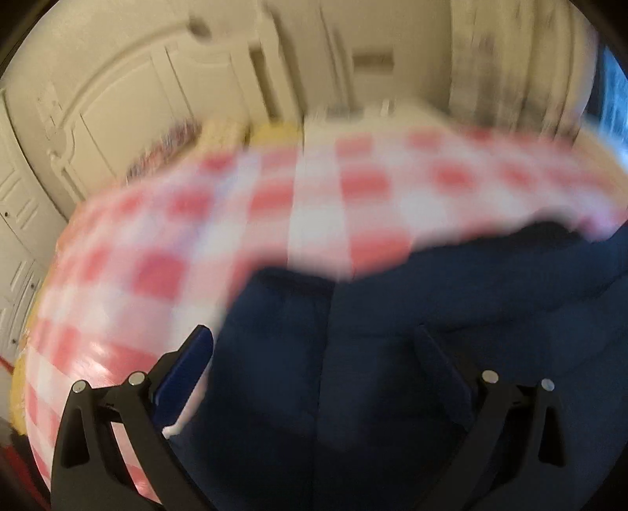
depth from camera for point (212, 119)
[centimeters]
84.0 centimeters from the camera.
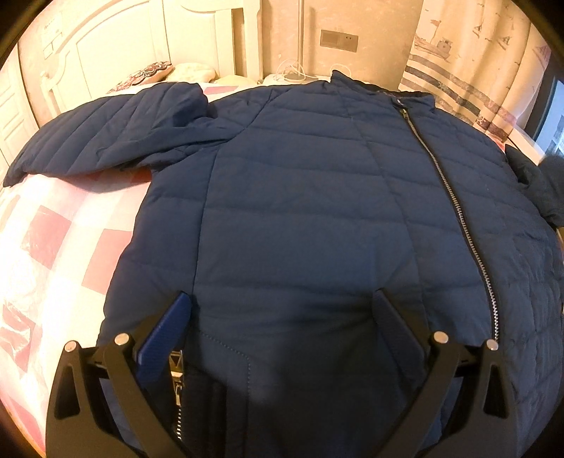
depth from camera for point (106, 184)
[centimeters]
17.9 centimeters from the camera.
